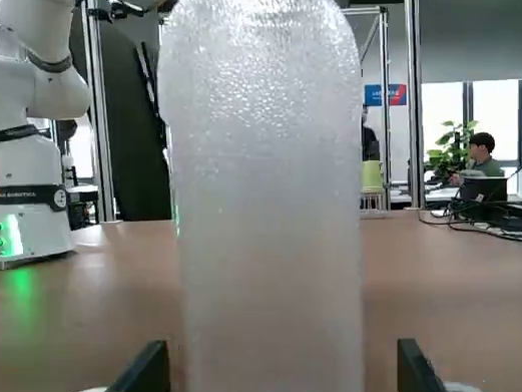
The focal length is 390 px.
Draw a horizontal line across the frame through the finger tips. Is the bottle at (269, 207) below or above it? above
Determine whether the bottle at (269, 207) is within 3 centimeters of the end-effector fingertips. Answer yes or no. no
